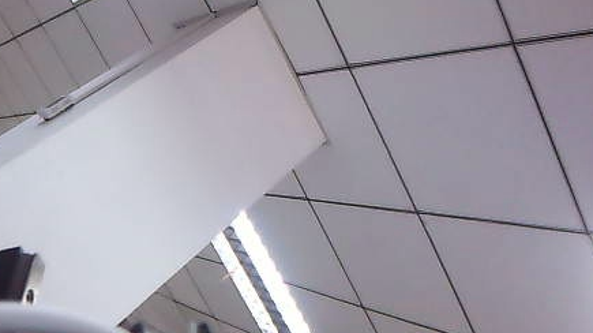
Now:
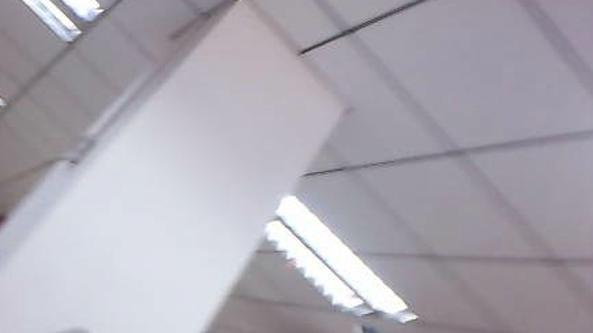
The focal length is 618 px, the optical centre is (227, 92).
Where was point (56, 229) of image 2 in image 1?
[15, 179]
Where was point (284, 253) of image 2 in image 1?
[221, 264]
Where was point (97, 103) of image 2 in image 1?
[83, 70]
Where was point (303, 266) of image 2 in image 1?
[238, 283]
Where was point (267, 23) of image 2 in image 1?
[273, 38]
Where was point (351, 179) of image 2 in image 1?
[309, 210]
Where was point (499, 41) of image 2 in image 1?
[489, 116]
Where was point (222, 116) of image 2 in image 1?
[205, 115]
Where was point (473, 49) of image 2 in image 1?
[462, 117]
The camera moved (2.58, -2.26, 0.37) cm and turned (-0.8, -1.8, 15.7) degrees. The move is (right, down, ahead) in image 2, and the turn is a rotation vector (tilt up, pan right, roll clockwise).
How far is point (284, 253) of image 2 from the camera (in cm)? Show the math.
Same point in image 1: (221, 264)
Lens distortion: small
With the camera's turn undone = (221, 264) rotated by (0.8, 1.8, -15.7) degrees = (286, 248)
Parallax in y = 248 - 253 = -5 px, too small to triangulate
Depth: about 339.2 cm
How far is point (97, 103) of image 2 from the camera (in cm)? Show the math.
Same point in image 1: (83, 70)
Lens distortion: small
With the camera's turn undone = (83, 70) rotated by (0.8, 1.8, -15.7) degrees = (101, 99)
Parallax in x = 101 - 97 = 4 px, too small to triangulate
Depth: about 335.7 cm
